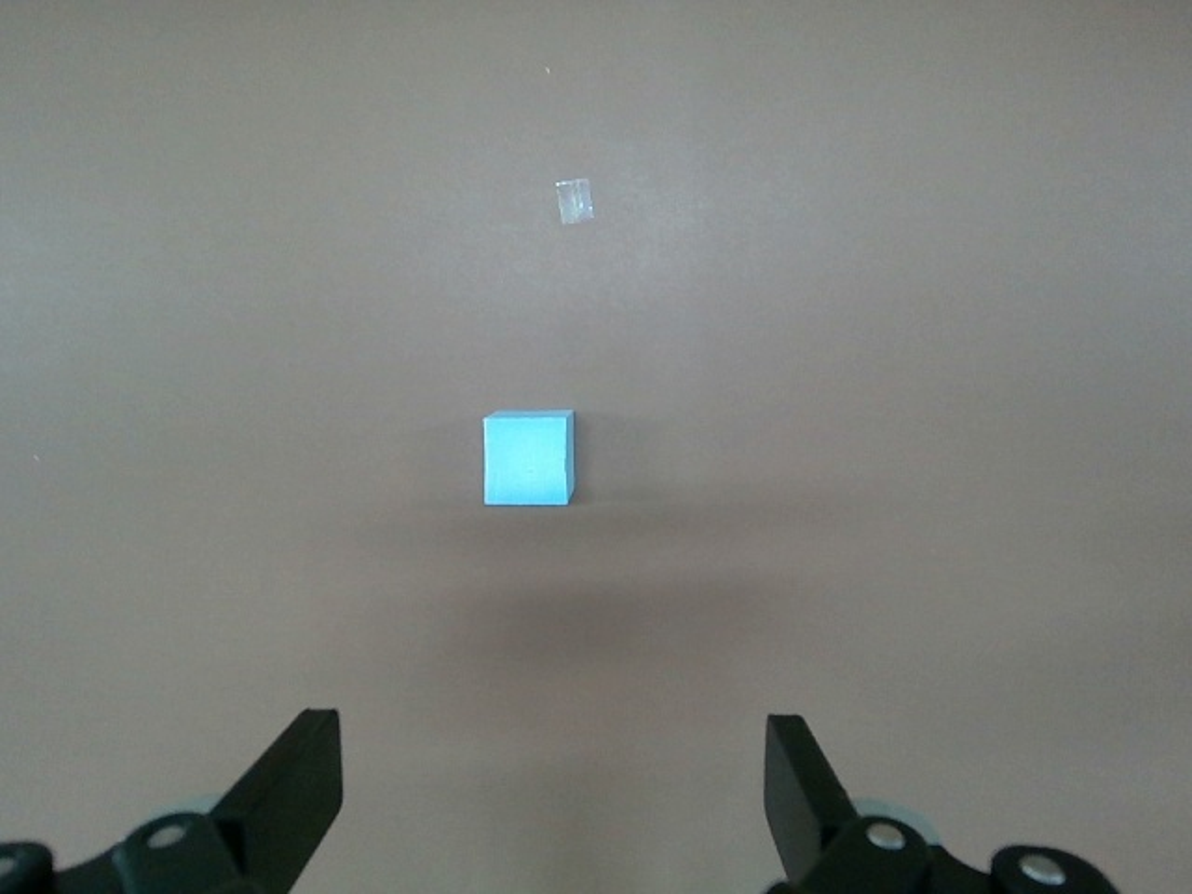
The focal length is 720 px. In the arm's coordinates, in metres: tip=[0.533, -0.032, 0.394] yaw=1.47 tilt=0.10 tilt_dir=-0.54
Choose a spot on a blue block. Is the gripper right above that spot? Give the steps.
Blue block: pixel (529, 460)
Spot straight below the gripper: (610, 443)
Offset right in the picture ≈ -0.054 m
Offset up in the picture ≈ 0.000 m
Picture right, in the arm's axes = (cos(yaw), sin(yaw)) = (cos(1.47), sin(1.47)) = (0.101, 0.995)
Picture up, in the arm's axes = (-sin(yaw), cos(yaw)) = (-0.995, 0.101)
Move = offset right × picture right + offset up × picture up = -0.054 × (0.101, 0.995) + 0.000 × (-0.995, 0.101) = (-0.005, -0.054) m
Goal = tip + move = (0.533, -0.032) + (-0.005, -0.054) = (0.528, -0.086) m
Length of the move = √((-0.005)² + (-0.054)²) = 0.054 m
Lined up (within 0.02 m)? 0.054 ≥ 0.02, so no
